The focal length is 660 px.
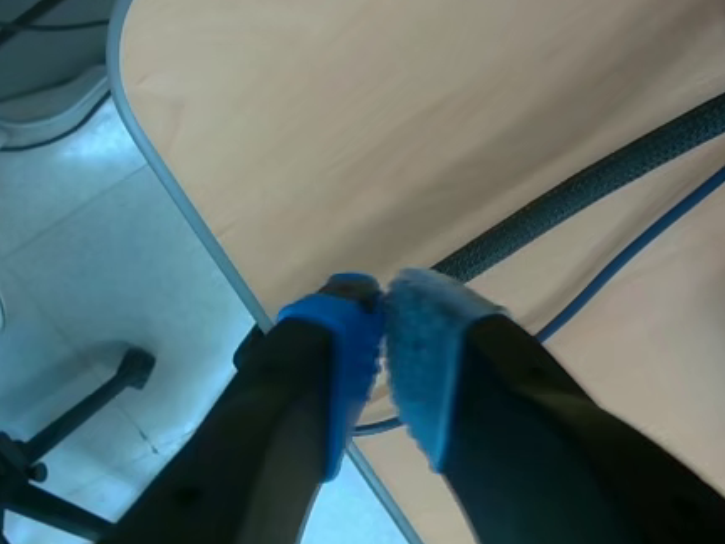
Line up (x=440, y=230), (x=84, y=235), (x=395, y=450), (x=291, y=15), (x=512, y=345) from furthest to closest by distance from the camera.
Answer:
1. (x=84, y=235)
2. (x=395, y=450)
3. (x=440, y=230)
4. (x=291, y=15)
5. (x=512, y=345)

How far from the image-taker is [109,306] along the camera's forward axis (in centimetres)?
118.4

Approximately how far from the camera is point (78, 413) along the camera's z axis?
1043 millimetres

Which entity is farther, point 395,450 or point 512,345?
point 395,450

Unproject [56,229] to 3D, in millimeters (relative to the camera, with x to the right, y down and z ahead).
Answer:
(-539, -75, 1130)

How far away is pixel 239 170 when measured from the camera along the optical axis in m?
0.308

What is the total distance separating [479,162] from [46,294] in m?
1.089

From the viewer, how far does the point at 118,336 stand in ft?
3.957

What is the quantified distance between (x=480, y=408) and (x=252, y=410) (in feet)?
0.114

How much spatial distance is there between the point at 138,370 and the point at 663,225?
1.048 m

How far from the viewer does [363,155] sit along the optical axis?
0.987 ft

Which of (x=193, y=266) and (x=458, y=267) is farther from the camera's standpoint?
(x=193, y=266)

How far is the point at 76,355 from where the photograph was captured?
122.4cm

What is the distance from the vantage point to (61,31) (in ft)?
2.154

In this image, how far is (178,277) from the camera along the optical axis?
1.160 metres

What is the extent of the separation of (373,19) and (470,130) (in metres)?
0.063

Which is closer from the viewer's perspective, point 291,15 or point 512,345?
point 512,345

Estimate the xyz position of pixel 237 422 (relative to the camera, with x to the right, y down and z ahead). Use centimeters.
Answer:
(-1.5, 1.8, 7.8)

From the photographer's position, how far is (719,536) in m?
0.063

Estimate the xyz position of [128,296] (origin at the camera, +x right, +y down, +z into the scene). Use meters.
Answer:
(-0.425, 0.044, 1.176)

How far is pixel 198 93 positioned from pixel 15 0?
1.013ft

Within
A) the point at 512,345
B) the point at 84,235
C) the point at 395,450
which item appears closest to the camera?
the point at 512,345
